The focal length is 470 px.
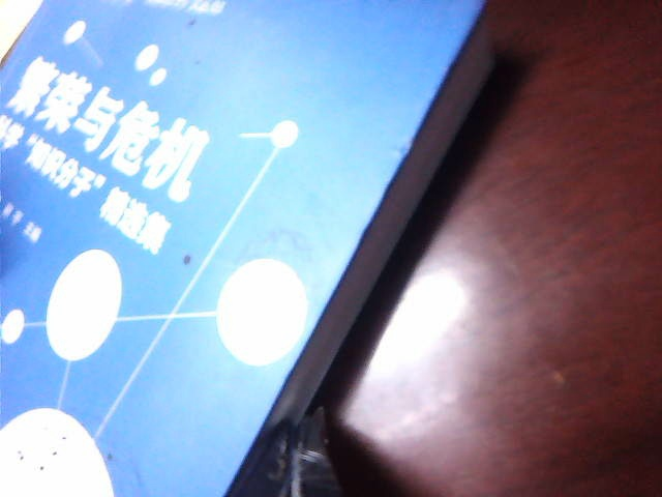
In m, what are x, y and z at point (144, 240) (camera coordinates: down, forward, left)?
(-0.001, 0.110, 0.045)

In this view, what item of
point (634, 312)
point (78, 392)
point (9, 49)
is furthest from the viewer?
point (9, 49)

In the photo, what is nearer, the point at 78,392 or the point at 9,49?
the point at 78,392

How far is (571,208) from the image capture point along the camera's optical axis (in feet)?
0.311

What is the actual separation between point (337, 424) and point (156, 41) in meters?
0.111

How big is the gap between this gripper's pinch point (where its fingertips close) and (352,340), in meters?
0.023

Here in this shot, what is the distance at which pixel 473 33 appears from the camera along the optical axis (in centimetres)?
9.0

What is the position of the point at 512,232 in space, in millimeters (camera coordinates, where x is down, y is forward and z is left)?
(-3, 98, -37)

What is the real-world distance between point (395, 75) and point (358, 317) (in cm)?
5.3

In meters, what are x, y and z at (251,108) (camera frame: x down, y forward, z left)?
(-0.031, 0.107, 0.019)

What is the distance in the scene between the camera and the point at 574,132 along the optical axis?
98 mm

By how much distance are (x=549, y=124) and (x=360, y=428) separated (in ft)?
0.251

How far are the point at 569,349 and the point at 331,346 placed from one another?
0.149ft

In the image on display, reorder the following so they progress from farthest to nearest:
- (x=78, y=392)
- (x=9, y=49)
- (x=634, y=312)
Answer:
(x=9, y=49) → (x=78, y=392) → (x=634, y=312)

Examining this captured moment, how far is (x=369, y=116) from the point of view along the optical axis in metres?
0.092

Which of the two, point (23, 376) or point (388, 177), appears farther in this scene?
point (23, 376)

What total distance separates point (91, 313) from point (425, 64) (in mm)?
92

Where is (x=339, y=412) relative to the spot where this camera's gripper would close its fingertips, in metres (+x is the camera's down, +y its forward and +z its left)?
(0.000, 0.009, -0.010)

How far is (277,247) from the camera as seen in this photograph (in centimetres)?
9.3

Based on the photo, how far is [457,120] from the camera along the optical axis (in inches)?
4.03

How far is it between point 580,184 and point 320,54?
0.200 feet

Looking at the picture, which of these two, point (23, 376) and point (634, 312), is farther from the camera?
point (23, 376)

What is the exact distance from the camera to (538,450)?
0.284ft

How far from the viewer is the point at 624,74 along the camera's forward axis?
9.7cm

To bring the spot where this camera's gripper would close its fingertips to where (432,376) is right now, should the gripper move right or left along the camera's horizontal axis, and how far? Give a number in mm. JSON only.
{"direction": "right", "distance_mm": 29}

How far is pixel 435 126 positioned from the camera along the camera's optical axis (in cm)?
9.4
